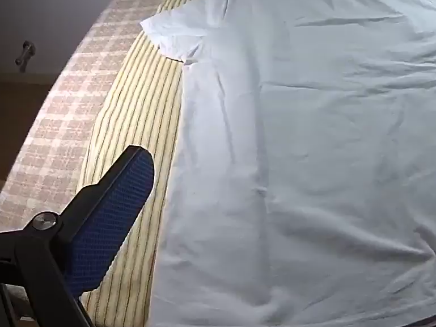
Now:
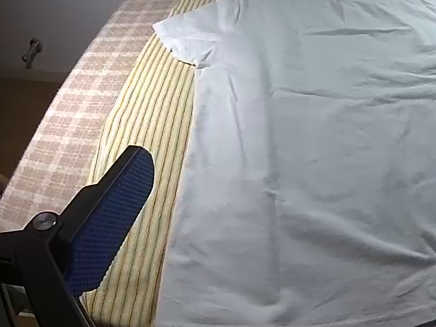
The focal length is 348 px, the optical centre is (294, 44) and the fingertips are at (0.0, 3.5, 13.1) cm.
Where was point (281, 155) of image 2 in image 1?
[270, 150]
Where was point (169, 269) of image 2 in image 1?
[160, 270]
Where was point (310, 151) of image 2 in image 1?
[300, 146]
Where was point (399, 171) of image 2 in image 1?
[392, 163]
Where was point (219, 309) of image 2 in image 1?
[211, 309]
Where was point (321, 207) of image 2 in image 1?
[312, 203]
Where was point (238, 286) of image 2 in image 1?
[230, 286]
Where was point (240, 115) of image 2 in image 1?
[228, 111]
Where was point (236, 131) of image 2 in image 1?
[224, 128]
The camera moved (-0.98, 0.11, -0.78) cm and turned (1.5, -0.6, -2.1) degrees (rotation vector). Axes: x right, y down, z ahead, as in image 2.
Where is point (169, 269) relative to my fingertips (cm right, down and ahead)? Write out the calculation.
Match in image 1: (160, 270)
Lens distortion: too large to triangulate
Estimated depth ~ 21.9 cm
Right of the camera ~ -9.9 cm
Down from the camera ~ 17.7 cm
Offset = (right, down, depth) - fingertips = (-9.9, 17.7, 21.9) - (0.0, 3.5, 13.1) = (-9.9, 14.2, 8.8) cm
Would the fingertips close on that exact spot? no
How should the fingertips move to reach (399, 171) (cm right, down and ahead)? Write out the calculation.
Match in image 1: (392, 163)
Lens distortion: too large to triangulate
Estimated depth ~ 29.8 cm
Right of the camera ~ 9.8 cm
Down from the camera ~ 11.8 cm
Offset = (right, down, depth) - fingertips = (9.8, 11.8, 29.8) - (0.0, 3.5, 13.1) = (9.8, 8.3, 16.7) cm
Would the fingertips close on that exact spot? no
